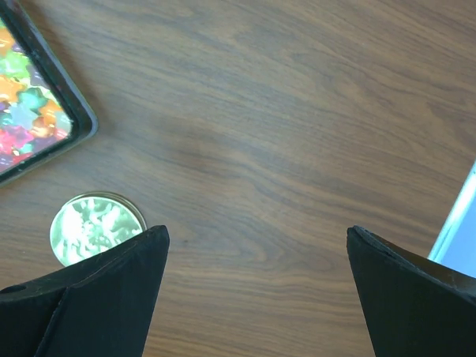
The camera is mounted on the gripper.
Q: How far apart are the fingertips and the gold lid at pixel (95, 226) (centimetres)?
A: 20.3 centimetres.
